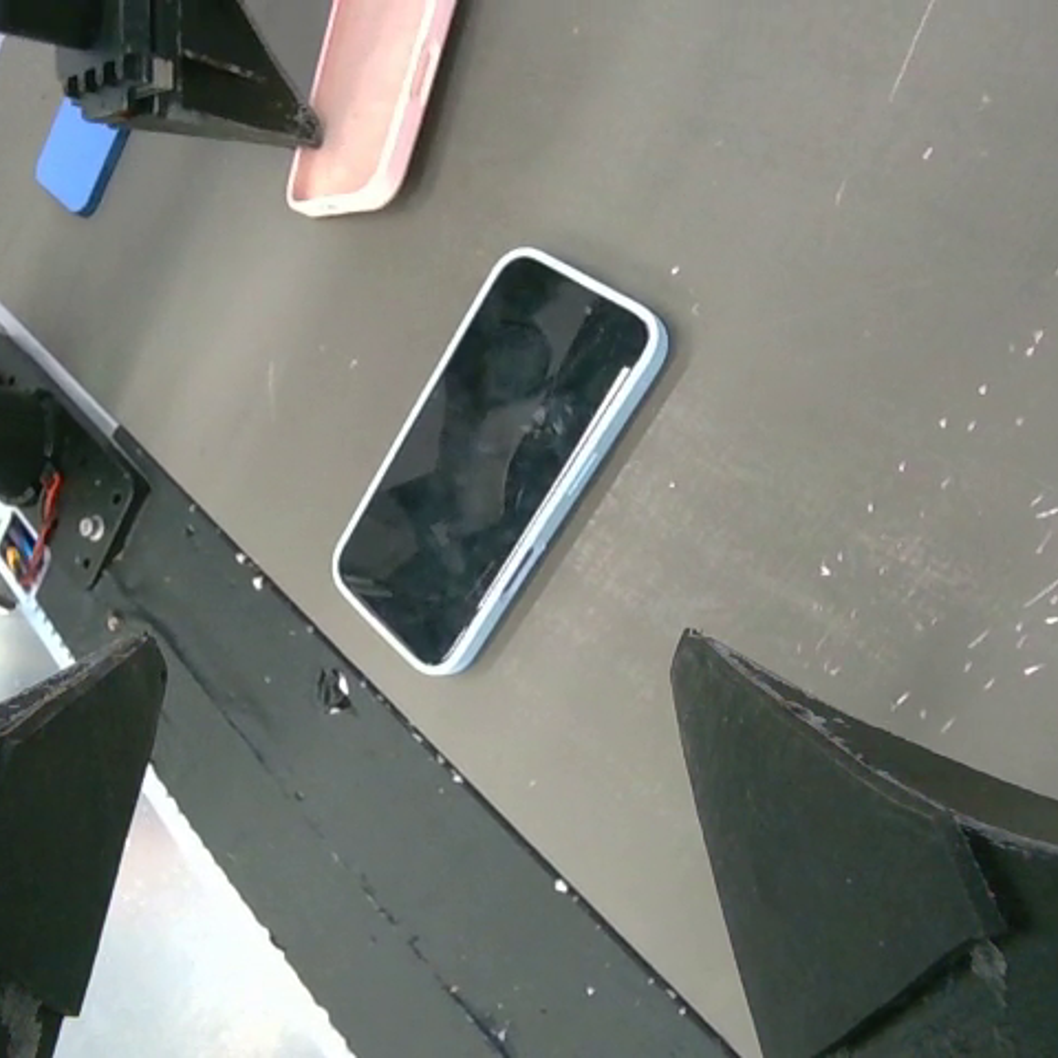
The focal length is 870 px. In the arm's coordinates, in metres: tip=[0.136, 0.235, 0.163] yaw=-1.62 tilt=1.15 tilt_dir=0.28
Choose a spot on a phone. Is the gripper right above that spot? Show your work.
Phone: pixel (497, 490)
Where the gripper would land: (704, 668)
Offset right in the image: about -0.068 m
Offset up in the image: about 0.064 m
Image right, in the arm's axes = (cos(yaw), sin(yaw)) = (cos(-1.62), sin(-1.62)) = (-0.049, -0.999)
Image up, in the arm's axes = (-sin(yaw), cos(yaw)) = (0.999, -0.049)
Move = offset right * image right + offset up * image up = -0.068 * (-0.049, -0.999) + 0.064 * (0.999, -0.049) = (0.067, 0.065) m
Goal = tip + move = (0.136, 0.235) + (0.067, 0.065) = (0.203, 0.300) m
Length of the move = sqrt(0.067^2 + 0.065^2) = 0.093 m
Lined up (within 0.02 m)? 0.093 >= 0.02, so no
